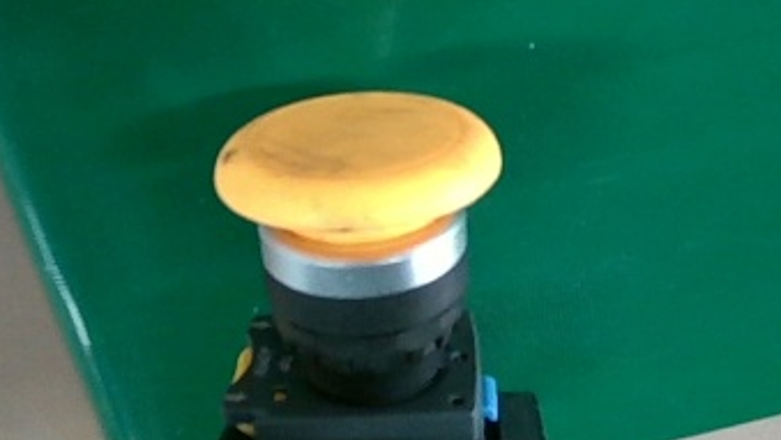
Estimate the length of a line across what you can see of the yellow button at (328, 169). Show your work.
Real size ≈ 3.7 cm
Edges: (217, 169), (498, 169)
Size in pixels = 498 - 217 = 281 px
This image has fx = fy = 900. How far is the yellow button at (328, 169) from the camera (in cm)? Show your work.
Depth = focal length × real size / size in pixels = 900 × 3.7 / 281 = 11.9 cm
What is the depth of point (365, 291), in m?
0.117
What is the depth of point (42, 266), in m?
0.171
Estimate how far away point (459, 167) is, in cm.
11.8
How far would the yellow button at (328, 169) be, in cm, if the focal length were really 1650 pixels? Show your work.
Depth = focal length × real size / size in pixels = 1650 × 3.7 / 281 = 21.7 cm
